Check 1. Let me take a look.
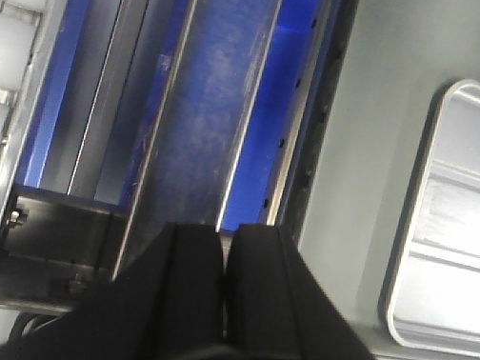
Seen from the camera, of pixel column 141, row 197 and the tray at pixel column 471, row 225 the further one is the tray at pixel column 471, row 225.
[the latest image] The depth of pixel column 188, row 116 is 210 millimeters.
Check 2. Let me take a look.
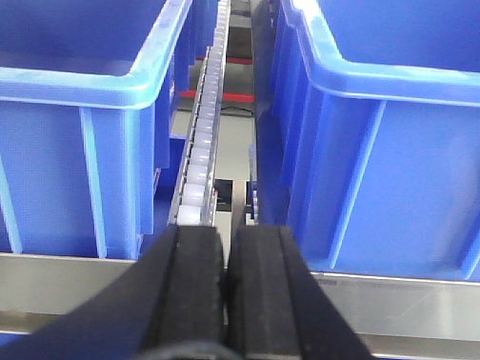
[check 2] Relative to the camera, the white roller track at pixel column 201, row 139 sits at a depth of 564 millimeters.
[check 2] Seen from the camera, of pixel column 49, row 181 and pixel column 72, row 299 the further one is pixel column 72, row 299.
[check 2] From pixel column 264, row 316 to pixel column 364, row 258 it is 300 millimeters.
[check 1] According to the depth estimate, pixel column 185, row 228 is 115 millimeters from the camera.
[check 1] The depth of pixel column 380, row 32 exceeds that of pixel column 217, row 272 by 166 millimeters.
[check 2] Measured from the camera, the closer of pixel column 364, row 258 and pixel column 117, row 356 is pixel column 117, row 356.
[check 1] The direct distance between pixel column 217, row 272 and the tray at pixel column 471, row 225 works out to 230 millimeters.
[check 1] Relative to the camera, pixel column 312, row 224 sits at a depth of 257 millimeters.
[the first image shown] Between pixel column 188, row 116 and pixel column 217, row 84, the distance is 20 millimeters.
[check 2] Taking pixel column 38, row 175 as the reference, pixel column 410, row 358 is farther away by 111 millimeters.
